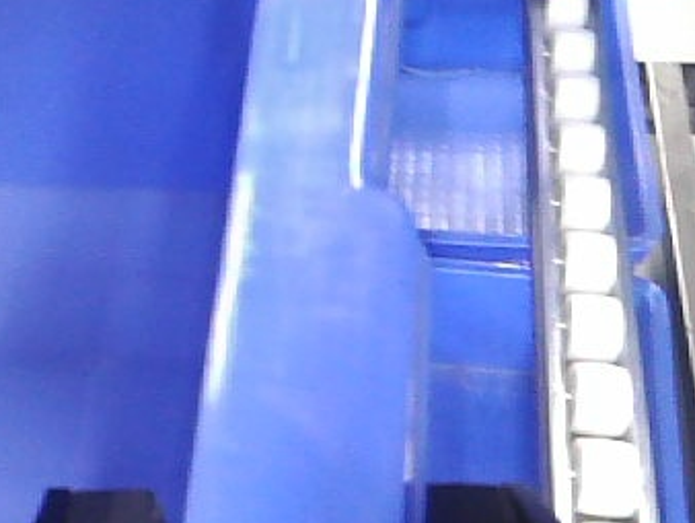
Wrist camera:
viewer distance to the point at <77, 122> - 28.7cm
closest between the point at <68, 291> and the point at <81, 9> - the point at <81, 9>
distance from the point at <81, 9> to the point at <77, 122> - 4.5cm
spatial distance the point at <60, 77> to the point at <354, 359> - 19.1cm
the point at <200, 182> observed depth - 31.7cm
straight-line distance the point at <200, 182> to the point at <68, 291> - 5.4cm
greater camera distance (the point at <258, 40>, the point at <354, 359>) - the point at <258, 40>
camera range to the point at <60, 77> - 27.1cm
